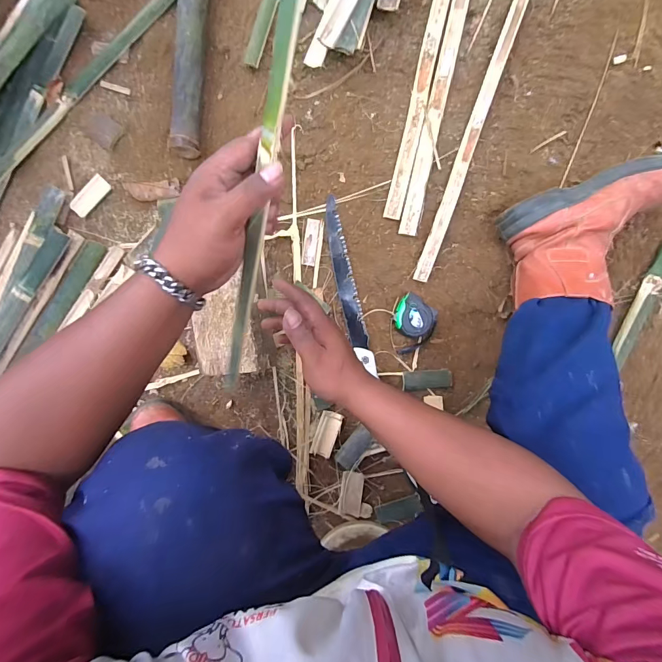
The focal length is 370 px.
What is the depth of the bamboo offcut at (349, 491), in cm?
71.3
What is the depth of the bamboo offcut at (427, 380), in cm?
69.1
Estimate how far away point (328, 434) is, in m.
0.705
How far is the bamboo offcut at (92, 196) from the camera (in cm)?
68.9
